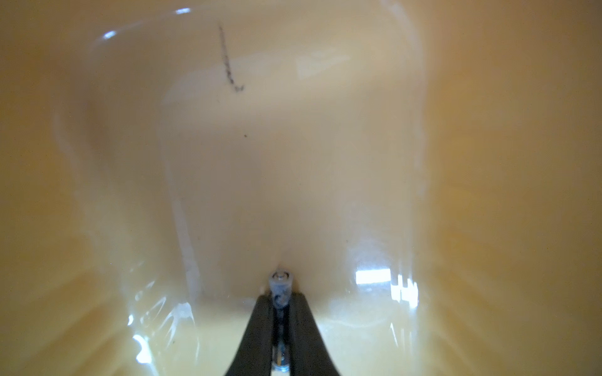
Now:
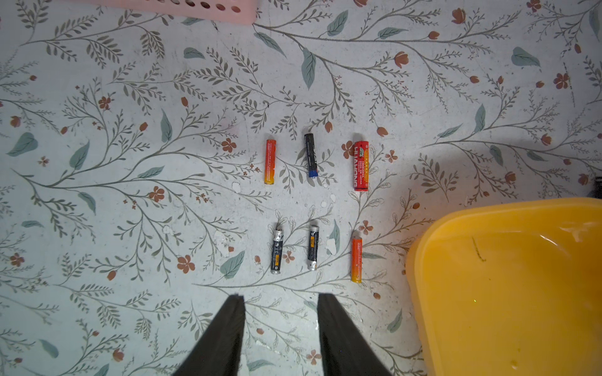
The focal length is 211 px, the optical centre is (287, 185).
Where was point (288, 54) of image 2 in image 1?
out of view
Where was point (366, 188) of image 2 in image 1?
out of view
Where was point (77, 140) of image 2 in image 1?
out of view
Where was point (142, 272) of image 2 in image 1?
out of view
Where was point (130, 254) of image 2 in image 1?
out of view
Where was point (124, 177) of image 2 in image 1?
out of view
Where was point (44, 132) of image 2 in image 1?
out of view
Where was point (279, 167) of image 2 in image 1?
out of view
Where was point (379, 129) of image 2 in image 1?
out of view
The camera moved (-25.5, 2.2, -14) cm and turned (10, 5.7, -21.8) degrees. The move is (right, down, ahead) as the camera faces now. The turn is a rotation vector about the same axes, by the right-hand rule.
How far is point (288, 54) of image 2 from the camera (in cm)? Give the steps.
In image 1: out of view, so can't triangulate
Depth ≈ 22.7 cm
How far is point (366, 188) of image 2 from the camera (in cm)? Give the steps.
In image 1: out of view, so can't triangulate
Depth ≈ 21.4 cm
